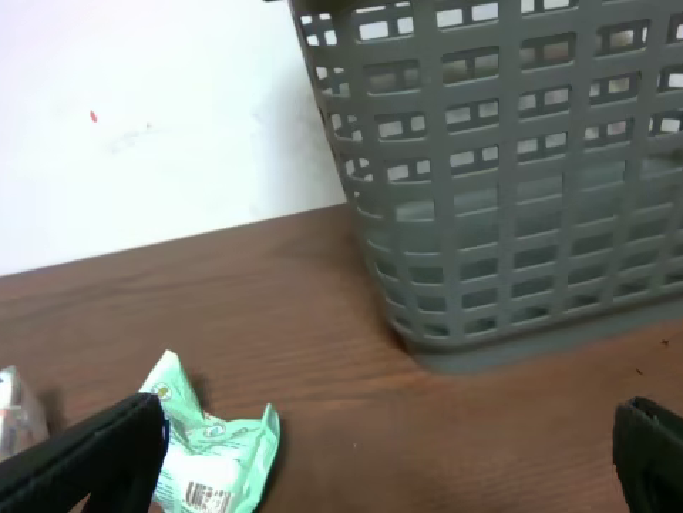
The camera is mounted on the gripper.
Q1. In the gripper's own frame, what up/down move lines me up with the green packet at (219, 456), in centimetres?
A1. 14.3 centimetres down

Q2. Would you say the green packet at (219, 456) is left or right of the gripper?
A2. Left

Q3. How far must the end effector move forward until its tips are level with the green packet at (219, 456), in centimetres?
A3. 11.3 centimetres

